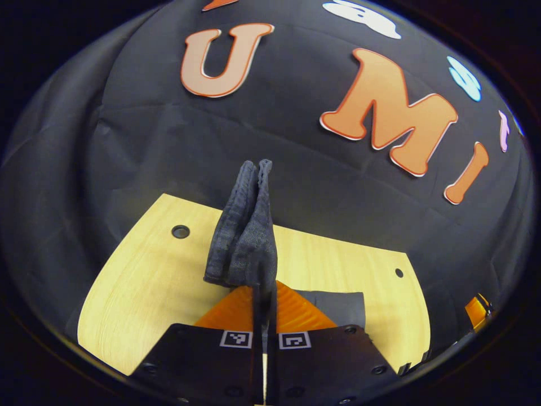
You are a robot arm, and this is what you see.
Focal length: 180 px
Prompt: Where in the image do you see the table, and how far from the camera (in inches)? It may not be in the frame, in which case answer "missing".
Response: (147, 287), 12.1 inches

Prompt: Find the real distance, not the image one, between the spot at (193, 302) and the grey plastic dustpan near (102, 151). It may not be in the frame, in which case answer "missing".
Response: missing

